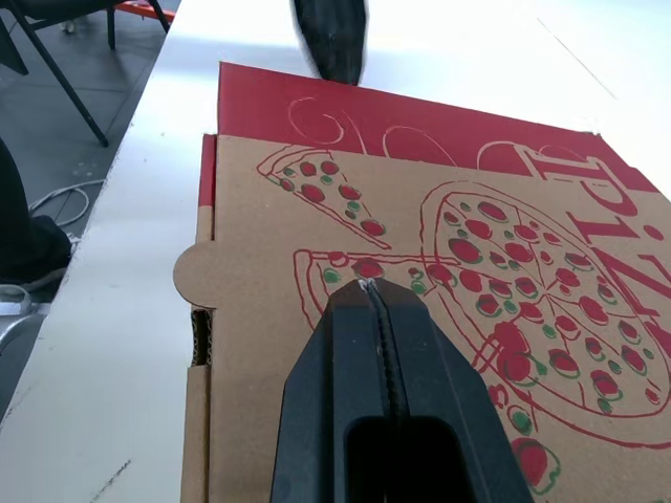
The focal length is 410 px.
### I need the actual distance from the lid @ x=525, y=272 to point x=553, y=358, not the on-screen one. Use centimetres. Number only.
3.3

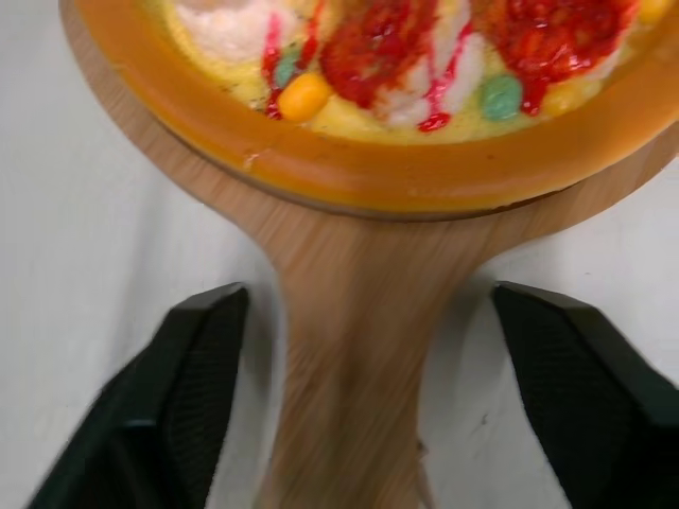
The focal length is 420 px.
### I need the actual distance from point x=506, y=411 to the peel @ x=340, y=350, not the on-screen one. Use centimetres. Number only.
4.2

